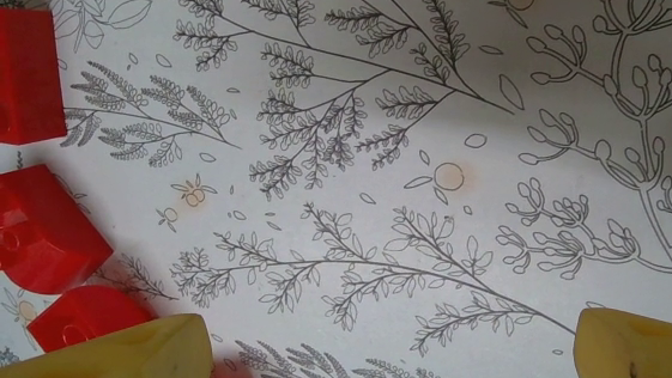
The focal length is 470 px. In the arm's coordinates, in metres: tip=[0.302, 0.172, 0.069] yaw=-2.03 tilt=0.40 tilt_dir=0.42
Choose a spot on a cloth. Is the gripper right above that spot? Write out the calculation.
Cloth: pixel (479, 108)
Spot straight below the gripper: (446, 234)
Offset right in the picture ~ 0.009 m
Offset up in the picture ~ 0.040 m
Picture right, in the arm's axes = (cos(yaw), sin(yaw)) = (cos(-2.03), sin(-2.03)) = (-0.443, -0.896)
Picture up, in the arm's axes = (-sin(yaw), cos(yaw)) = (0.896, -0.443)
Move = offset right * picture right + offset up * picture up = 0.009 * (-0.443, -0.896) + 0.040 * (0.896, -0.443) = (0.032, -0.026) m
New position = tip + move = (0.302, 0.172) + (0.032, -0.026) = (0.334, 0.146) m
Length of the move = sqrt(0.032**2 + (-0.026)**2) = 0.041 m
Lined up (within 0.02 m)? 0.041 >= 0.02, so no
